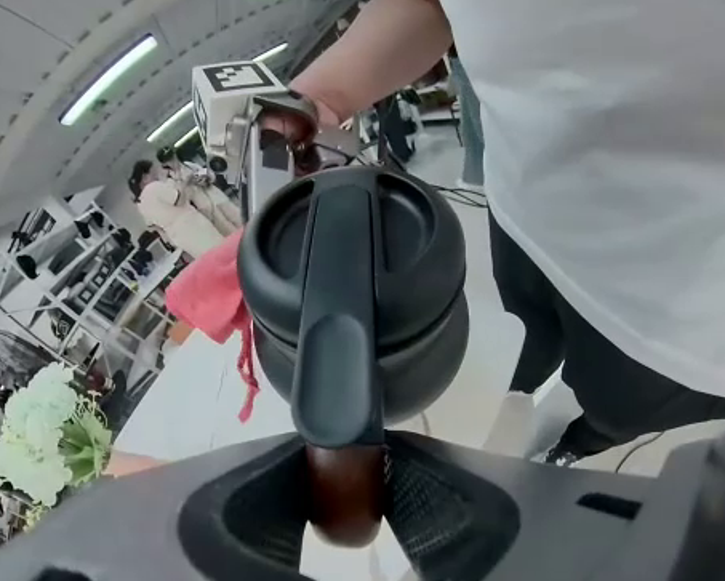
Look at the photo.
| the spot at [500, 338] depth (centimetres) | 24.9 |
| more distant: the spot at [263, 412] or the spot at [292, 116] | spot at [263, 412] |
| closer to viewer the spot at [234, 439] vs the spot at [264, 183] | spot at [264, 183] |
